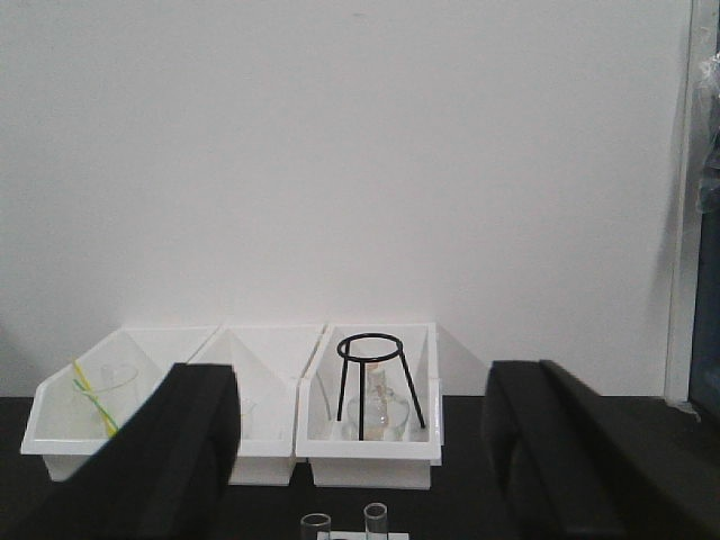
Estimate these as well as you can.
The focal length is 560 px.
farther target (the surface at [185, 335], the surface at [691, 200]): The surface at [185, 335]
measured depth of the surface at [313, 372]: 65 centimetres
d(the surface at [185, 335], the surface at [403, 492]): 39 centimetres
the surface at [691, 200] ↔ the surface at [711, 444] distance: 29 centimetres
